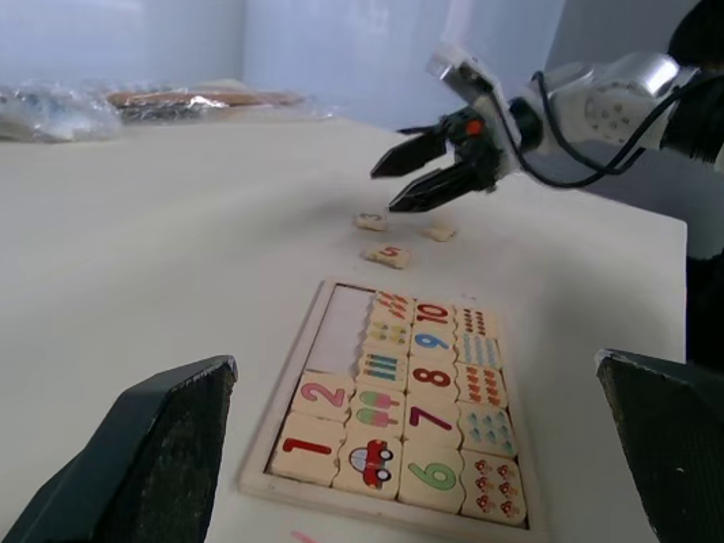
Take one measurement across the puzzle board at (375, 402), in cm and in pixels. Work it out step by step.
True size ≈ 13.1 cm
Endpoints: (277, 382), (527, 434)
Size in pixels = sqrt((527 - 277)^2 + (434 - 382)^2) = 255 px
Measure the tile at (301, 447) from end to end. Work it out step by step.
True size ≈ 2.6 cm
Endpoints: (278, 442), (336, 455)
Size in pixels = sqrt((336 - 278)^2 + (455 - 442)^2) = 59 px
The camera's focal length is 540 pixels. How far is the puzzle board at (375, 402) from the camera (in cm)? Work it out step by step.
Distance = focal length * true size / size in pixels = 540 * 13.1 / 255 = 27.7 cm
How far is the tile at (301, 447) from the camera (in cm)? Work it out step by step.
Distance = focal length * true size / size in pixels = 540 * 2.6 / 59 = 23.8 cm
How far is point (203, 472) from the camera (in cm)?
8.3
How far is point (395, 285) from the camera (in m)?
0.398
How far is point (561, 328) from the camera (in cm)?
38.7
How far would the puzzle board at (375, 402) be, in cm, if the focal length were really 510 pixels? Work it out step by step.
Distance = focal length * true size / size in pixels = 510 * 13.1 / 255 = 26.2 cm
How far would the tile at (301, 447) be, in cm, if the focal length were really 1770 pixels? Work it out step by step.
Distance = focal length * true size / size in pixels = 1770 * 2.6 / 59 = 78.0 cm
